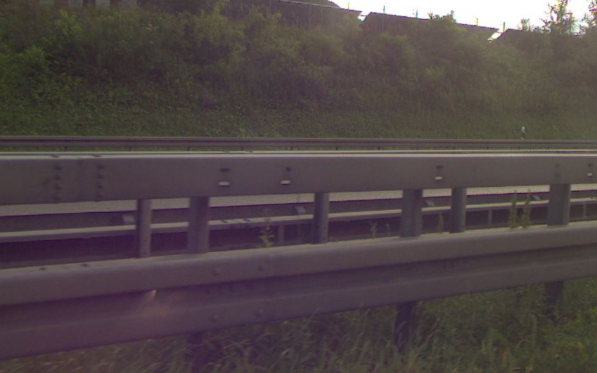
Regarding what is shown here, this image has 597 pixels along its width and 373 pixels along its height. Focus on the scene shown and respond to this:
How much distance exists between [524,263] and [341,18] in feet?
107

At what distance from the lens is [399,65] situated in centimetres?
3549

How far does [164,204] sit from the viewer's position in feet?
11.0

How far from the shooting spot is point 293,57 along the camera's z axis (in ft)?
107

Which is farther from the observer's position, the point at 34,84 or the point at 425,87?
the point at 425,87

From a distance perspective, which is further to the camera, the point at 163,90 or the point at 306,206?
the point at 163,90

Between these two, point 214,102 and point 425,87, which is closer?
point 214,102

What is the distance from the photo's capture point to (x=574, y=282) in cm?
544

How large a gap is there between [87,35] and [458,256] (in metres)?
24.3

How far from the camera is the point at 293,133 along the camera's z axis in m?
25.1

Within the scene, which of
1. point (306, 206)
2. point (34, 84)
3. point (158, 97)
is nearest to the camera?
point (306, 206)

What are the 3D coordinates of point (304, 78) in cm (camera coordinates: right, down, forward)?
(24, -473, 3110)

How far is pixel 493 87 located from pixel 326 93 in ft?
39.0

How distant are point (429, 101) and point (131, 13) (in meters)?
15.2

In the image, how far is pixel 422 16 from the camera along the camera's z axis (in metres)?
39.7

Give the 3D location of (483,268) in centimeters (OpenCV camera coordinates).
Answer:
(103, 43, 391)

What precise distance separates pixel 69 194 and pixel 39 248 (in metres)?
1.47

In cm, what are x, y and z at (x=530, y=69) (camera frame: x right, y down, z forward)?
(1402, -684, 4144)

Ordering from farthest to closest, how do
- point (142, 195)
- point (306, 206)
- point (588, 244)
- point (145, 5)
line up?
point (145, 5) > point (306, 206) > point (588, 244) > point (142, 195)

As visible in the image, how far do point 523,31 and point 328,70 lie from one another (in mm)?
19278

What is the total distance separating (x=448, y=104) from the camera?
35.3 meters

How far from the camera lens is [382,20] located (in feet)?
140

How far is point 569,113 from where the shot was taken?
3993cm
